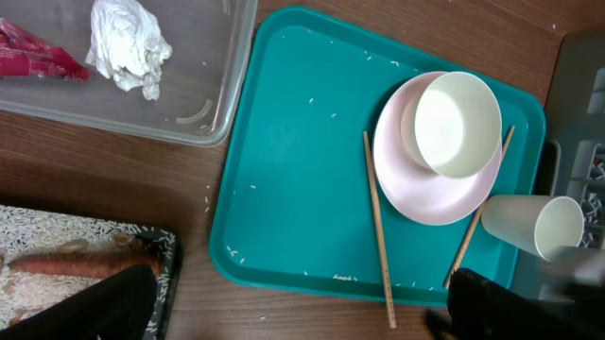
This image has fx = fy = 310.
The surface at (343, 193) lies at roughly 14.3 in from the camera.
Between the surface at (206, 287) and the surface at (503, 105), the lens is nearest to the surface at (206, 287).
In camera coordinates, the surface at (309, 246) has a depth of 14.0 in.
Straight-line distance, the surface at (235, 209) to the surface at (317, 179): 3.8 in.
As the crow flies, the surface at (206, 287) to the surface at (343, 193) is 7.3 in.
